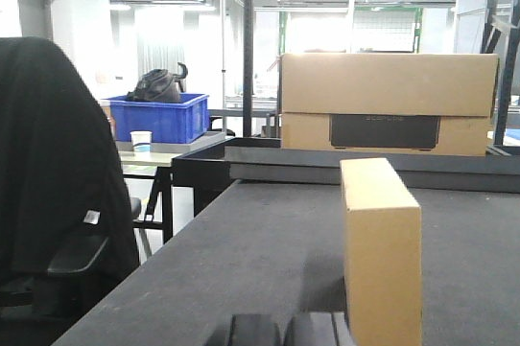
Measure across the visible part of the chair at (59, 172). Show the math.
Real span: about 62.2 cm
Endpoints: (59, 47), (59, 318)
Span in the image = 318 - 47 = 271 px
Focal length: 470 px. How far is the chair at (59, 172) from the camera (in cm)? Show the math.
Distance from the camera = focal length * real span / span in the image = 470 * 62.2 / 271 = 107.9 cm
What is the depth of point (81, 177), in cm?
113.0
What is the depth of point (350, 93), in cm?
106.5
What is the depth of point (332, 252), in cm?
68.4
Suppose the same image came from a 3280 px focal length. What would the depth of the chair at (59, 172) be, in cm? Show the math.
Distance from the camera = focal length * real span / span in the image = 3280 * 62.2 / 271 = 752.8 cm
